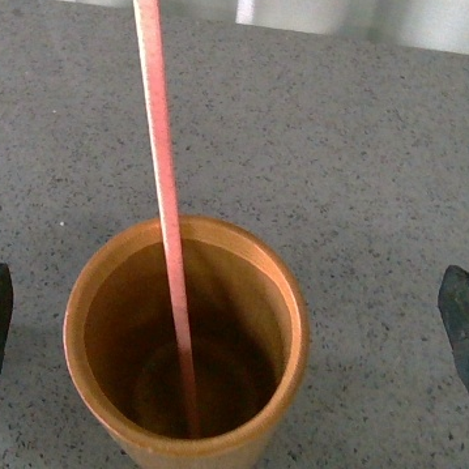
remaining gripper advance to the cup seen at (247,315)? Still 8.9 centimeters.
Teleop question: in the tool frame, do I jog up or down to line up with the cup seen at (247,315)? You'd move down.
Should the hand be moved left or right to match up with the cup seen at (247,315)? From what I can see, right.
